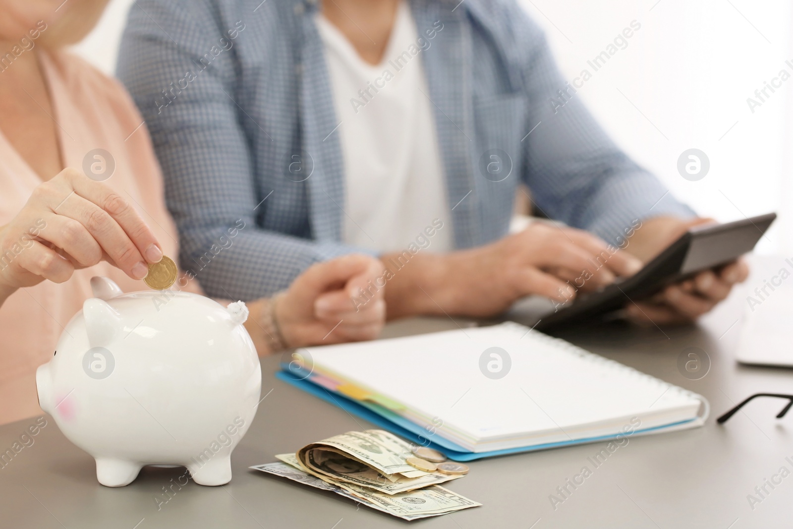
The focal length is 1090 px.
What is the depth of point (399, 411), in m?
0.75
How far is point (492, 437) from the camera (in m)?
0.70
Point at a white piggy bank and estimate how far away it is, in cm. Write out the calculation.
Position in the image: (153, 382)
Opposite edges: (39, 368), (257, 395)
Apparent span = √((257 - 39)² + (395 - 368)²) = 220 px
True span ≈ 12.8 cm
Distance from the camera = focal length × true span / apparent span = 1090 × 12.8 / 220 = 63.4 cm
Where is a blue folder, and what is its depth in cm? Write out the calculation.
Position in the image: (415, 428)
Opposite edges: (275, 374), (688, 422)
Apparent span = √((688 - 275)² + (422 - 374)²) = 416 px
True span ≈ 28.8 cm
Distance from the camera = focal length × true span / apparent span = 1090 × 28.8 / 416 = 75.5 cm
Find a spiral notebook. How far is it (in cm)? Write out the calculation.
Position in the image: (492, 392)
Opposite edges: (283, 373), (708, 408)
Apparent span = √((708 - 283)² + (408 - 373)²) = 426 px
True span ≈ 31.0 cm
Distance from the camera = focal length × true span / apparent span = 1090 × 31.0 / 426 = 79.3 cm
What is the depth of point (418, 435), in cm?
72.9
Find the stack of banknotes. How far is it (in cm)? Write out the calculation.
Position in the image: (376, 473)
Opposite edges: (252, 466), (481, 504)
Apparent span = √((481 - 252)² + (504 - 466)²) = 232 px
True span ≈ 14.0 cm
Distance from the camera = focal length × true span / apparent span = 1090 × 14.0 / 232 = 65.8 cm
